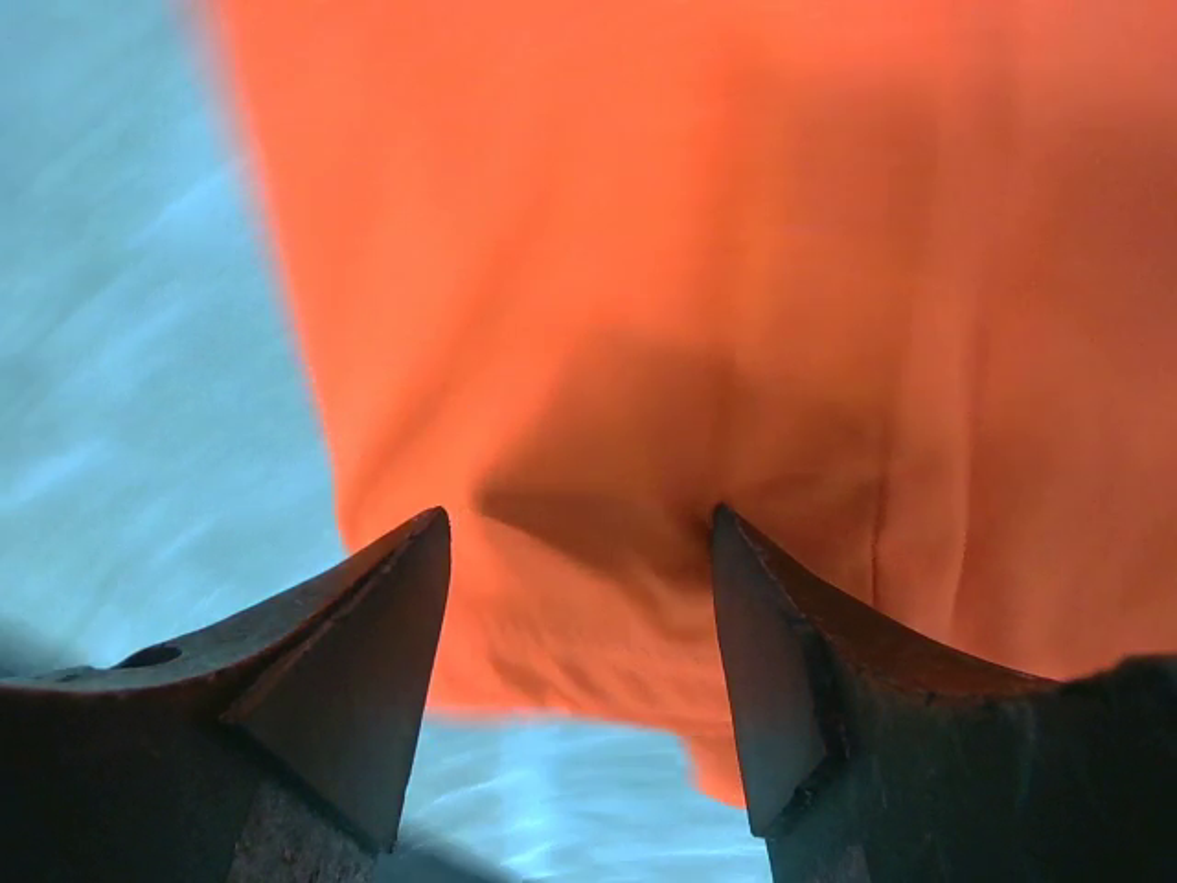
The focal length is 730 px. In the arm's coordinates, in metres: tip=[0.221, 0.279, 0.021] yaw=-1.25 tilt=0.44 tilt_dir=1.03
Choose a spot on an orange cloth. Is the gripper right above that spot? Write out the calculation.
Orange cloth: at (822, 265)
Where the gripper would land: (593, 499)
Error right in the picture ≈ 0.040 m
Error up in the picture ≈ 0.055 m
Picture right, in the arm's axes = (cos(yaw), sin(yaw)) = (cos(-1.25), sin(-1.25)) = (0.315, -0.949)
Picture up, in the arm's axes = (-sin(yaw), cos(yaw)) = (0.949, 0.315)
Move = error right * picture right + error up * picture up = 0.040 * (0.315, -0.949) + 0.055 * (0.949, 0.315) = (0.065, -0.021) m
Target = tip + move = (0.221, 0.279) + (0.065, -0.021) = (0.286, 0.258) m
Length of the move = sqrt(0.065^2 + (-0.021)^2) = 0.068 m
Lined up (within 0.02 m)? 0.068 >= 0.02, so no
